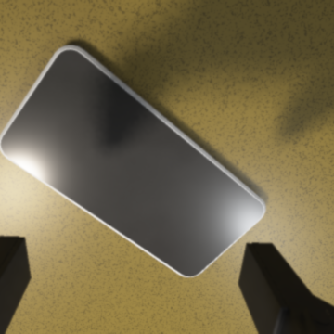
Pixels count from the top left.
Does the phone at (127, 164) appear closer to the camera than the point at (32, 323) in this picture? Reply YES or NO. YES.
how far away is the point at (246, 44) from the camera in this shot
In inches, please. About 6.4 in.
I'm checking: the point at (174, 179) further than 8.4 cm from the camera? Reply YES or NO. YES.
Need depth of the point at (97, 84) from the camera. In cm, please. About 15.3 cm.
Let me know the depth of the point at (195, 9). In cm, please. About 15.4 cm.
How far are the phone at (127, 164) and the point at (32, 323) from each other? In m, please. About 0.156 m.
